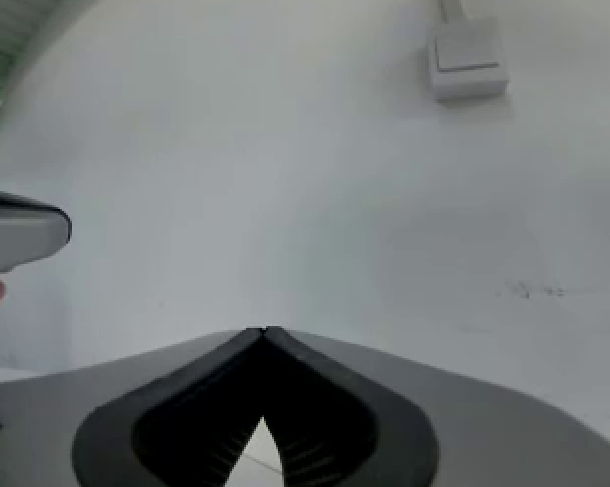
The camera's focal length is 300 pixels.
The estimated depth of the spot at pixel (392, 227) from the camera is 37.1 cm.
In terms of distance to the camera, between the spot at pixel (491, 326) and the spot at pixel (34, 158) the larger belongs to the spot at pixel (34, 158).
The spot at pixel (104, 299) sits 65.4 cm from the camera.
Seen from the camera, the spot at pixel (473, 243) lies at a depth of 33.1 cm.
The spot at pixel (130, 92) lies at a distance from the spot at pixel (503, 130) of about 79.3 cm.
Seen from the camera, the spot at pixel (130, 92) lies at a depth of 62.6 cm.
